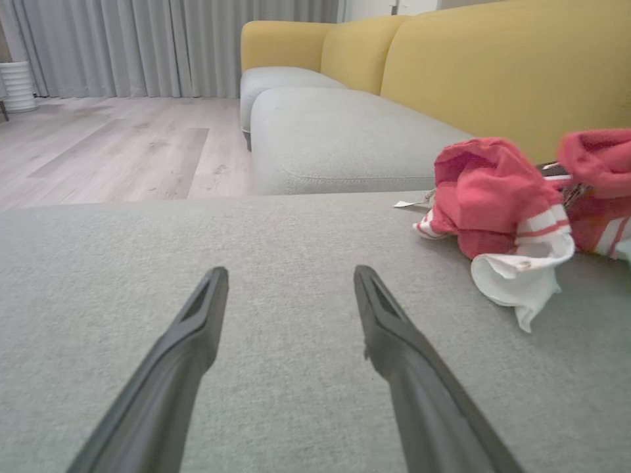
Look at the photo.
From where the picture was taken, point [424, 243] is about 30 cm away.
The camera is separated from point [599, 379] by 19 cm.
Looking through the camera, point [398, 67] is about 140 cm away.
Point [630, 429] lies at roughly 17 cm from the camera.
The depth of point [388, 77] exceeds that of point [466, 21] by 47 cm.
From the viewpoint of this photo, point [447, 314] is 22 cm away.
